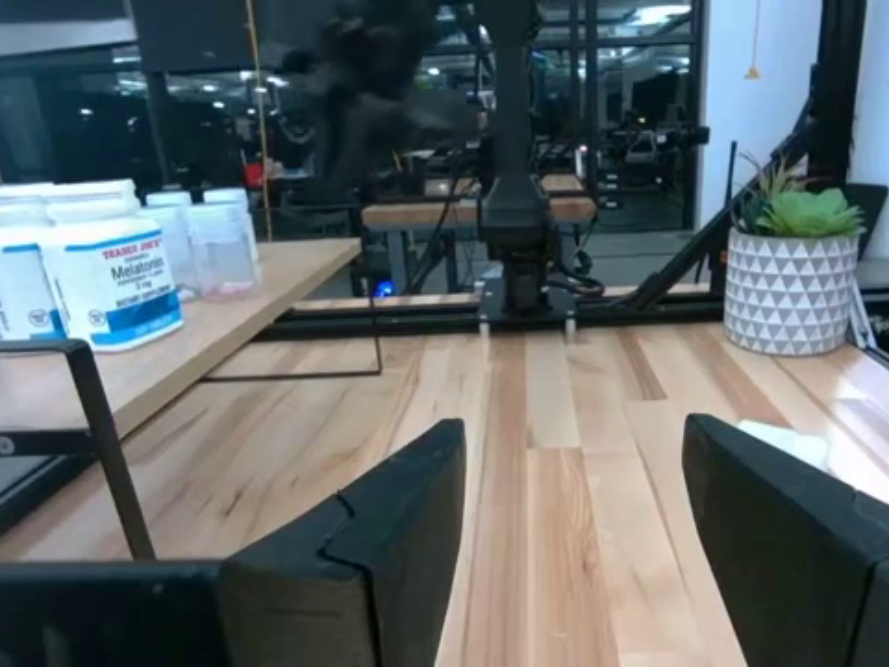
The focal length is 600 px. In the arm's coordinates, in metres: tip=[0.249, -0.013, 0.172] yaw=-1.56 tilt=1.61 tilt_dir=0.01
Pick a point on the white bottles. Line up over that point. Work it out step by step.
White bottles: pixel (106, 271)
Spot straight below the gripper: below the picture
Offset right in the picture ≈ -0.212 m
Offset up in the picture ≈ 0.190 m
Picture right, in the arm's axes = (cos(yaw), sin(yaw)) = (cos(-1.56), sin(-1.56)) = (0.011, -1.000)
Picture up, in the arm's axes = (-sin(yaw), cos(yaw)) = (1.000, 0.011)
Move = offset right × picture right + offset up × picture up = -0.212 × (0.011, -1.000) + 0.190 × (1.000, 0.011) = (0.188, 0.214) m
New position = tip + move = (0.249, -0.013) + (0.188, 0.214) = (0.437, 0.201) m
Distance to move = √(0.188² + 0.214²) = 0.285 m
Already lined up (within 0.02 m)? 0.285 ≥ 0.02, so no
